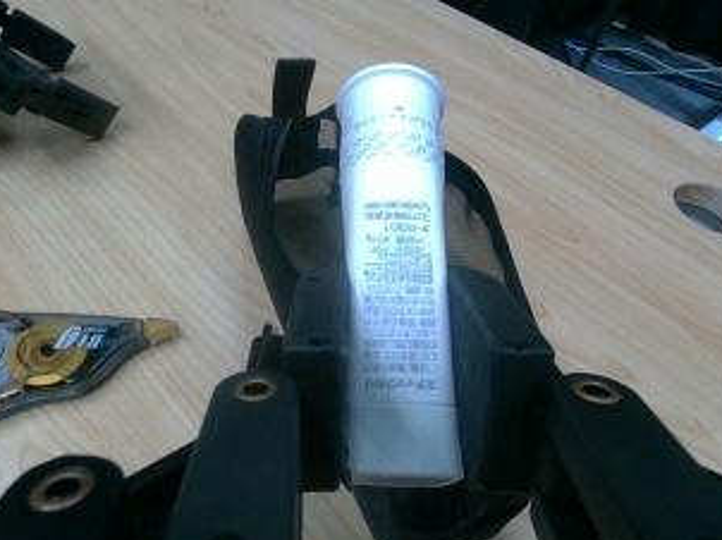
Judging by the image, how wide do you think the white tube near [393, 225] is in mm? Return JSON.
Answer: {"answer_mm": 20}
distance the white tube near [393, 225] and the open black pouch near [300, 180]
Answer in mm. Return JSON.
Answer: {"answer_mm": 188}
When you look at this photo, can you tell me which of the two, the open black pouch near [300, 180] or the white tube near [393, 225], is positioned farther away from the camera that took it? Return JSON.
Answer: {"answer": "open black pouch"}
